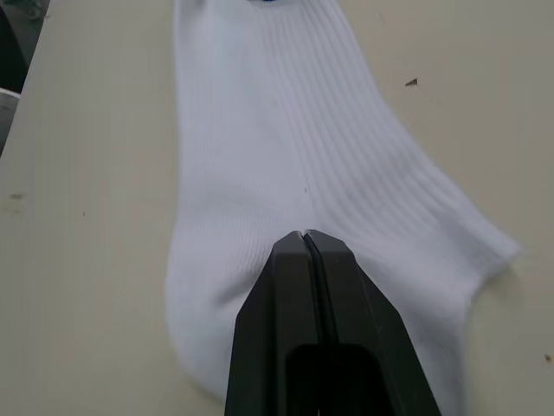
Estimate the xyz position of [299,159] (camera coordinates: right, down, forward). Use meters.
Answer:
(0.008, -0.016, 0.114)

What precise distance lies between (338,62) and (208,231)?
0.09 meters

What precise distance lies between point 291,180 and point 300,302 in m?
0.05

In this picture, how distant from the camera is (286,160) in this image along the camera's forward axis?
114 millimetres

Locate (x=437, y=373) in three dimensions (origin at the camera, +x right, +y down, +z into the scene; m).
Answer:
(0.038, 0.039, 0.079)

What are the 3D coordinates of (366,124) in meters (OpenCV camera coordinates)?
(0.032, -0.029, 0.119)

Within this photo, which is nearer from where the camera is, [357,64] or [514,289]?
[514,289]

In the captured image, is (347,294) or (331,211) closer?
(347,294)

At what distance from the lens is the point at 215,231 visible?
0.332 ft

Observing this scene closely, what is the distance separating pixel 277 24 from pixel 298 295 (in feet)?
0.43

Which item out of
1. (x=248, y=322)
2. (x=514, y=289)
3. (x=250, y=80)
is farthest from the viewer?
(x=250, y=80)

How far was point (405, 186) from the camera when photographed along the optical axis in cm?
10.5

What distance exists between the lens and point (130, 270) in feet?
0.32

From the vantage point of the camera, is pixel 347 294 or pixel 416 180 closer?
pixel 347 294

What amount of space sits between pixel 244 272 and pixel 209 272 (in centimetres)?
1.0

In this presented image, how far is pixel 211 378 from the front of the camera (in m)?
0.08

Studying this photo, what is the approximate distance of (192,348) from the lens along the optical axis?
3.34 inches

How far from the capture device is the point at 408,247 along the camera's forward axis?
9.5 cm

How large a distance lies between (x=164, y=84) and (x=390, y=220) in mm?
102

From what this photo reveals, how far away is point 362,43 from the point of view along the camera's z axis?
0.477 feet

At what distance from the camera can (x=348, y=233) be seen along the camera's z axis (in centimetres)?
10.0

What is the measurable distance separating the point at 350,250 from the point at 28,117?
5.24 inches

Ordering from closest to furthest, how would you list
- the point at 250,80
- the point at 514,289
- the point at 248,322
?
the point at 248,322 → the point at 514,289 → the point at 250,80
